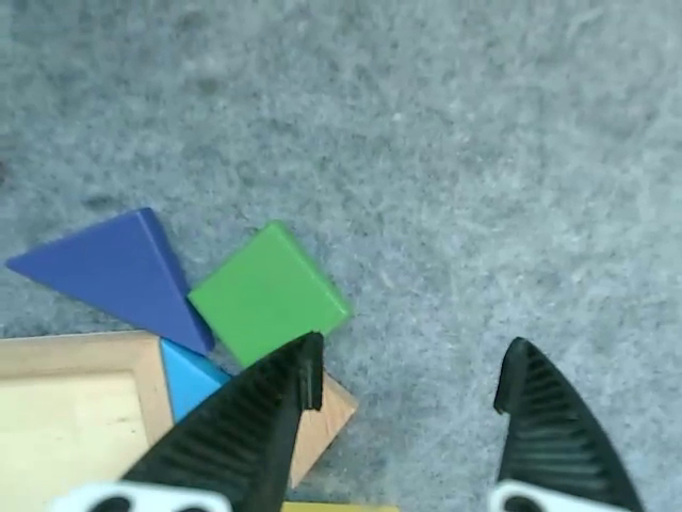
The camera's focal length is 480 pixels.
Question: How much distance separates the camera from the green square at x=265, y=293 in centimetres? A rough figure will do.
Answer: Approx. 14 cm

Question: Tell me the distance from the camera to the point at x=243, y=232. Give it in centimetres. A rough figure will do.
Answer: Approx. 15 cm

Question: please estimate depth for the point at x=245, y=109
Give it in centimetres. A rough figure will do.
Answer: Approx. 14 cm

